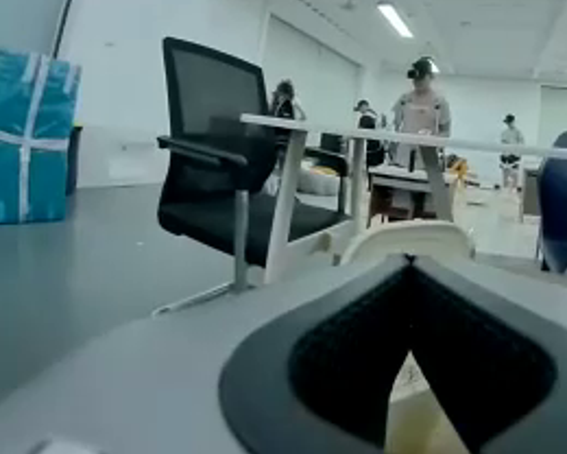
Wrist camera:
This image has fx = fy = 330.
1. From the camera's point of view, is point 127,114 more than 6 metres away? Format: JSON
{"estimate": false}
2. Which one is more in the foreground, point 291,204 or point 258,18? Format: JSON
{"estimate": "point 291,204"}
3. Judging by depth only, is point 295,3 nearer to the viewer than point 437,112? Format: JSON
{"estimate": false}
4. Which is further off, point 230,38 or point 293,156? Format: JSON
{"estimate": "point 230,38"}
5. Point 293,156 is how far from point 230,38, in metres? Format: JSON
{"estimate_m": 3.5}
